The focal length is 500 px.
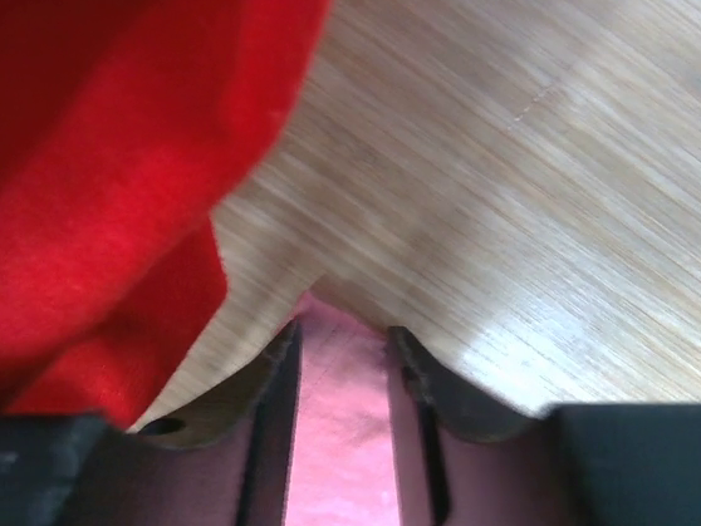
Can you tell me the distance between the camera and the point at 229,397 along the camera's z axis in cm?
9.1

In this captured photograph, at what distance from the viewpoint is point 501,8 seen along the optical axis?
0.413ft

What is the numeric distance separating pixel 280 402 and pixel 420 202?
0.228ft

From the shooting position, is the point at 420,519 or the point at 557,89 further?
the point at 557,89

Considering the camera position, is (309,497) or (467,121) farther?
(309,497)

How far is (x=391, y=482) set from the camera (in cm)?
16.8

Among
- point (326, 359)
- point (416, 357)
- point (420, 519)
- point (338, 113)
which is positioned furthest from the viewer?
point (326, 359)

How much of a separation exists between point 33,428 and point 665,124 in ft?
0.483

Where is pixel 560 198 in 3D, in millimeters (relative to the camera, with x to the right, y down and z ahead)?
(58, -18, 135)

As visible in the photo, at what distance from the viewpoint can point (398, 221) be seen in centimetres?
14.4

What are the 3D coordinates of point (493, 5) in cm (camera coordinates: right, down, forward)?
(3.6, -6.6, 12.6)

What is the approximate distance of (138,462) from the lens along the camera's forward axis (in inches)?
1.61

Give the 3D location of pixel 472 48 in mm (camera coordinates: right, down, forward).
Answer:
(32, -56, 129)

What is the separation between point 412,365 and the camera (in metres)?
0.109

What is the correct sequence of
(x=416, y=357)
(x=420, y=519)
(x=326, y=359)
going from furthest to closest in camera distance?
1. (x=326, y=359)
2. (x=416, y=357)
3. (x=420, y=519)

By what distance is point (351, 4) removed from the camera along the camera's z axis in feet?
0.428

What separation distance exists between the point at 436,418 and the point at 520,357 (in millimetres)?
79

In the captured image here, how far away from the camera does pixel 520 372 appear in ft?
0.493

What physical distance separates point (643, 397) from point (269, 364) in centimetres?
11.5

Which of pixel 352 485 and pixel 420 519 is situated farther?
pixel 352 485

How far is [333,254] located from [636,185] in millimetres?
86

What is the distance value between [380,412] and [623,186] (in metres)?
0.100

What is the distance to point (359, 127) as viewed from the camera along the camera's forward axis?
0.138m
